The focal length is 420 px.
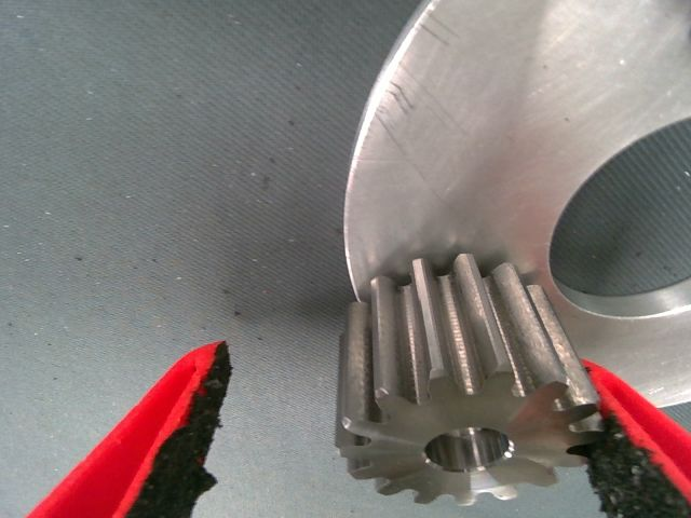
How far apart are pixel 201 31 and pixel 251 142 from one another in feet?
0.07

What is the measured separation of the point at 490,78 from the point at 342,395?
2.37 inches

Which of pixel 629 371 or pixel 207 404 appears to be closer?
pixel 207 404

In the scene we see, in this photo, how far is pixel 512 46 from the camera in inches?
2.59

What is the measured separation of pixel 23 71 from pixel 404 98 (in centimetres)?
6.8

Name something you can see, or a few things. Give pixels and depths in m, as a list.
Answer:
- gear [458,389]: 0.067 m

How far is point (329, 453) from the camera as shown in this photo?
0.16 meters

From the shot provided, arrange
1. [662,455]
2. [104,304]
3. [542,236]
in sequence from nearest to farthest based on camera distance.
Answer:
[662,455] < [542,236] < [104,304]

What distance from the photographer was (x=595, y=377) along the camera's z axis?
83 mm

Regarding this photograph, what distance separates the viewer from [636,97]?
71mm

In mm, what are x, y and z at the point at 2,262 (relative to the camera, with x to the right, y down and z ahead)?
(-86, 0, 102)

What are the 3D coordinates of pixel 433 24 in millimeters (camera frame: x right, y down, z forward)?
(12, -37, 64)

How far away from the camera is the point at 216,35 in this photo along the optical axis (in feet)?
0.23

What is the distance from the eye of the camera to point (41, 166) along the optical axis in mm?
86

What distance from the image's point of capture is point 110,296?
10.9 centimetres

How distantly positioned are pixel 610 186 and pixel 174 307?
0.350 feet

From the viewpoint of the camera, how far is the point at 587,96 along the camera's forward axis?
0.230ft

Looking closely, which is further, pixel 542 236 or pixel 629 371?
pixel 629 371
